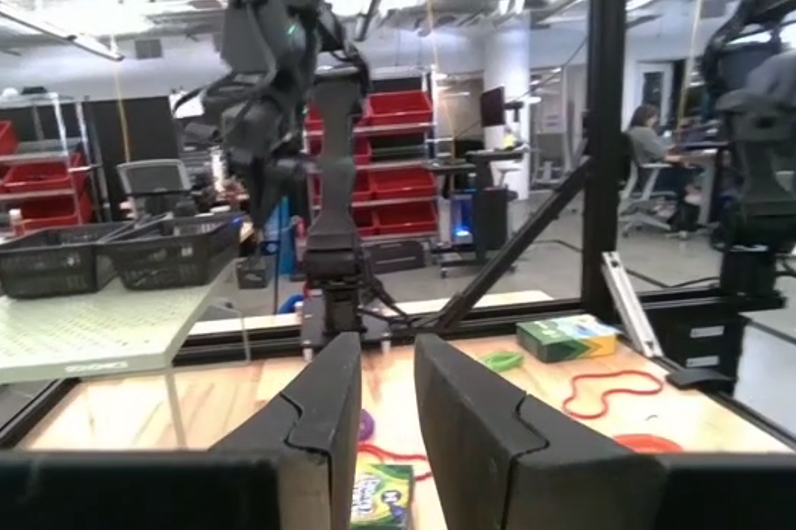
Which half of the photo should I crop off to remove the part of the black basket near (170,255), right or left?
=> left
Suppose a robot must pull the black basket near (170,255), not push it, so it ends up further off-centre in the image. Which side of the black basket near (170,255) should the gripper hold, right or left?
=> left
